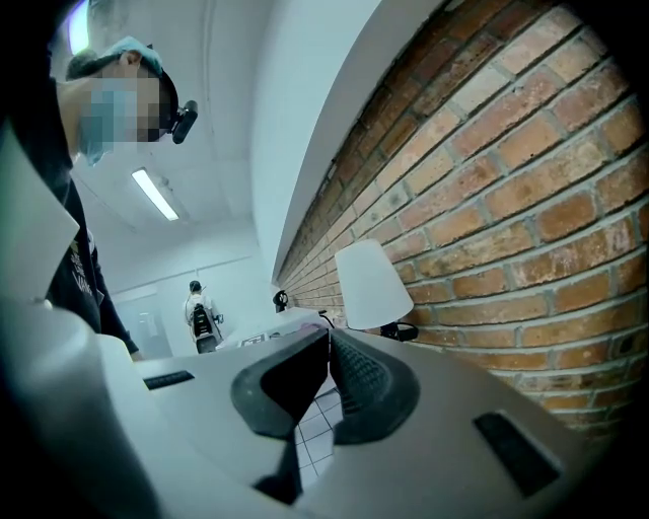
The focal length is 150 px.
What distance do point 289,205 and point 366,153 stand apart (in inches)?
14.84

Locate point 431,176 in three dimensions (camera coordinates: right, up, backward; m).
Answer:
(0.206, 0.155, -0.251)

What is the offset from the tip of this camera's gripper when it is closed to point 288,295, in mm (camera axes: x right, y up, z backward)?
(-586, -560, -2133)

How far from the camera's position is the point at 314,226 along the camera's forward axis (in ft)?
2.59

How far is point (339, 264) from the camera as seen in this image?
364 mm

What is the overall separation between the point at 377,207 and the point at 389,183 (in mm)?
73

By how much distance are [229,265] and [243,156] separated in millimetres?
2079

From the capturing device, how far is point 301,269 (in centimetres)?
121.1

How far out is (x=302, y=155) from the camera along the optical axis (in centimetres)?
40.4

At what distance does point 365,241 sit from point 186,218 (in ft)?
11.99

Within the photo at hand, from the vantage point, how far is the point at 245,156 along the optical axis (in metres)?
1.79

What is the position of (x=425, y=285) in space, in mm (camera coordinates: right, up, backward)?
(230, -72, -323)

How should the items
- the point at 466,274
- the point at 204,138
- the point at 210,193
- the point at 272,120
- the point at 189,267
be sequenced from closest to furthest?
the point at 466,274 < the point at 272,120 < the point at 204,138 < the point at 210,193 < the point at 189,267

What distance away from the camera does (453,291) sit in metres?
0.26

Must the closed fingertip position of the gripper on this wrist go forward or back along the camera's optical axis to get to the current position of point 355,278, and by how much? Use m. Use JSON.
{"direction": "forward", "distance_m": 0.209}

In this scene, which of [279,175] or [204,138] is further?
[204,138]

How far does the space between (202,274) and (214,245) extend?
25.13 inches

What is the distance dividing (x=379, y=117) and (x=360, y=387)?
491 millimetres

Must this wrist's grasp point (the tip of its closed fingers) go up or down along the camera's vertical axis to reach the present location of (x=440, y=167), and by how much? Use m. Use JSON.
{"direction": "up", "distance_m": 0.219}

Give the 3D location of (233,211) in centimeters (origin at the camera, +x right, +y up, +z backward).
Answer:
(-194.9, 90.9, -283.1)

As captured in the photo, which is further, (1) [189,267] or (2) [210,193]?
(1) [189,267]

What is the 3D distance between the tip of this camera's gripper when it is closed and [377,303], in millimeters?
206

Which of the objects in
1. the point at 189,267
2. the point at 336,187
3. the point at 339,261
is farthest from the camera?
the point at 189,267

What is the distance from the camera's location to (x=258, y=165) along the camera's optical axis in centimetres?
121.0

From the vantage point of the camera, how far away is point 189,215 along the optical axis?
2366 millimetres

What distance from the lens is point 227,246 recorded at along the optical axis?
2905mm

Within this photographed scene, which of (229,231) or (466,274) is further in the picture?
(229,231)
